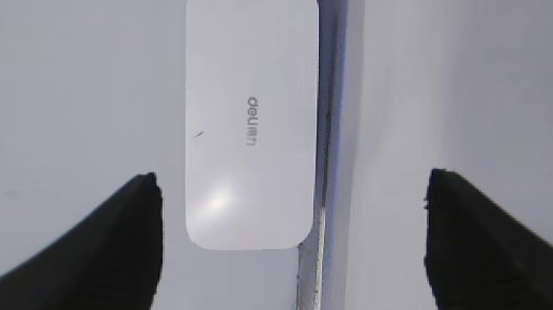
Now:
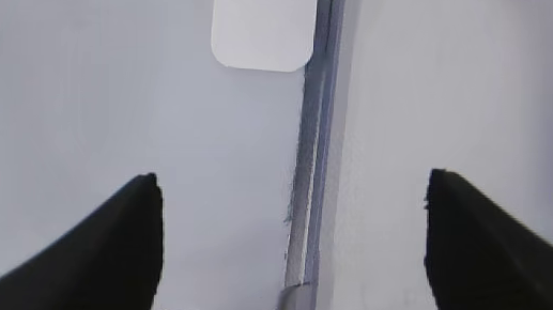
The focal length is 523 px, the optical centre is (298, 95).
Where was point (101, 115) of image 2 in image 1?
hidden
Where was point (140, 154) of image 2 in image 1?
out of view
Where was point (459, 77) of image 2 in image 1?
hidden
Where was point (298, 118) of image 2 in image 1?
[298, 287]
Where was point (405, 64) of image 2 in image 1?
[417, 208]
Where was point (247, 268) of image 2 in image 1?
out of view
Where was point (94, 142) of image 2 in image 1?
out of view
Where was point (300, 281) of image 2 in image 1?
out of view
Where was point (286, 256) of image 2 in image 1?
out of view
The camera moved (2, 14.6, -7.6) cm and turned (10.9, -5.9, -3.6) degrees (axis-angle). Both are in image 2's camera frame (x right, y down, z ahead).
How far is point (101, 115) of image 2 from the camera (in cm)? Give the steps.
Match in image 1: hidden, so can't triangulate
Depth ≈ 34.2 cm
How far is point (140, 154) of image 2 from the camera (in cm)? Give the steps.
Match in image 1: out of view, so can't triangulate
Depth ≈ 34.0 cm
